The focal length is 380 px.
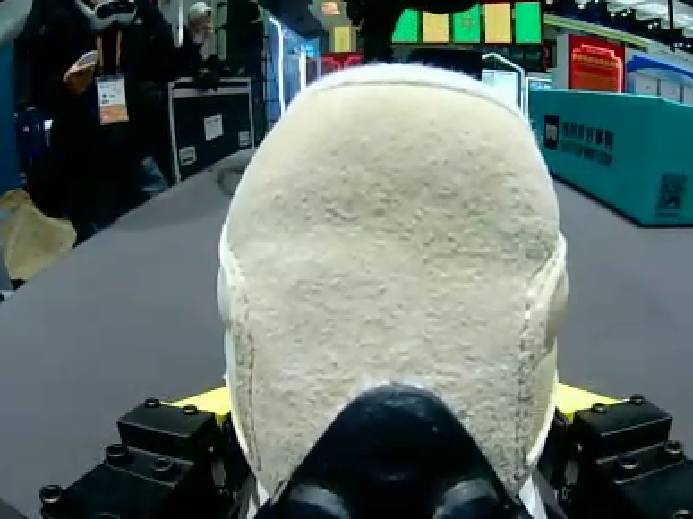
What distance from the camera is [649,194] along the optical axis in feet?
0.98

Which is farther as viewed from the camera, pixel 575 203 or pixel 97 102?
pixel 97 102

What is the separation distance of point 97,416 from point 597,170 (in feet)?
1.75

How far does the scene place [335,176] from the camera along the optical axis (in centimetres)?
6.0

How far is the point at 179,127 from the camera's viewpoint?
1.88 metres

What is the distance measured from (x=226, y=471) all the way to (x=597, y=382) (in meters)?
0.16

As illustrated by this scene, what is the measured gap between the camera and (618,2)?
465.1 cm

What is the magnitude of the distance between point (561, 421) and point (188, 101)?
2254mm

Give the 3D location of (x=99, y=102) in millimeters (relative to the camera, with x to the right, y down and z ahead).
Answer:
(-773, -459, 910)

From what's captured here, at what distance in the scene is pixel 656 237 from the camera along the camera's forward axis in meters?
0.29

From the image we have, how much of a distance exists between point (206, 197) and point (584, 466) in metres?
0.51

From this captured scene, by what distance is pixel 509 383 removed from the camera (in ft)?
0.18

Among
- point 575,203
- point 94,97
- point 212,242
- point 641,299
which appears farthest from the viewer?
point 94,97

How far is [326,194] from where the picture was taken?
6.1cm

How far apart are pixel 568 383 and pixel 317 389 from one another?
0.14 m

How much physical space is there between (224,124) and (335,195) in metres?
2.56

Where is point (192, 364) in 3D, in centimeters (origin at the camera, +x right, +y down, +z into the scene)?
(-7.9, 5.3, 17.6)

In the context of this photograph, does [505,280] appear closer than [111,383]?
Yes

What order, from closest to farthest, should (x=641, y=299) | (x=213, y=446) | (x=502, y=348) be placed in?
(x=502, y=348) → (x=213, y=446) → (x=641, y=299)

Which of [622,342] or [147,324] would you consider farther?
[147,324]

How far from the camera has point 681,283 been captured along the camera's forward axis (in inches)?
7.95

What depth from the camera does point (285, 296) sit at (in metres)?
0.06

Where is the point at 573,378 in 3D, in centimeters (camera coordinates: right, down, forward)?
(10.3, 5.6, 14.6)
